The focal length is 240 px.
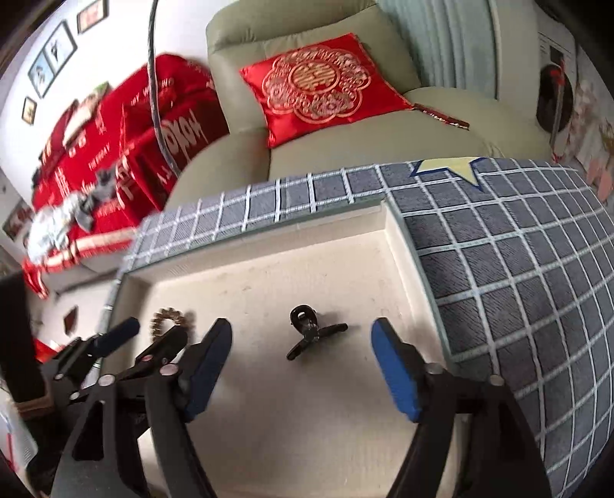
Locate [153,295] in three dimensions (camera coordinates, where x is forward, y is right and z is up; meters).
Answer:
(0.230, -0.168, -0.039)

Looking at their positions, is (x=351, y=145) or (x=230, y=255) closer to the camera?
(x=230, y=255)

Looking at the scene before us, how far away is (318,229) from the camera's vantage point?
0.622 ft

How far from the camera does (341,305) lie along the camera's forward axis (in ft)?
0.546

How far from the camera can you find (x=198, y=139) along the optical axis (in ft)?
2.793

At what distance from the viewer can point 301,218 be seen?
0.186m

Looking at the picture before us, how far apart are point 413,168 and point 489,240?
11.9 cm

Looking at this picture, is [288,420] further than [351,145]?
No

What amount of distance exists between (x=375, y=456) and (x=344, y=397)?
0.046m

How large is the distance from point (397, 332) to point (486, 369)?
2.89 inches

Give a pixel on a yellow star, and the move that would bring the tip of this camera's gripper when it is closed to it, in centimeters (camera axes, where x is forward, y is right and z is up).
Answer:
(452, 169), offset (8.6, 17.4, 14.3)

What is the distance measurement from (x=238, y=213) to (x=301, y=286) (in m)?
0.138

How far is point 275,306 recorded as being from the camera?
181 millimetres

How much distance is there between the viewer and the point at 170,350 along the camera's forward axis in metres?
0.135

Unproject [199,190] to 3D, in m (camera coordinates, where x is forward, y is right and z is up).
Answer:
(0.438, -0.207, 0.145)

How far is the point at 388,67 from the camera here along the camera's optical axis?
0.583 m

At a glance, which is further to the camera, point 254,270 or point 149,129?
point 149,129

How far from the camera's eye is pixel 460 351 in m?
0.123
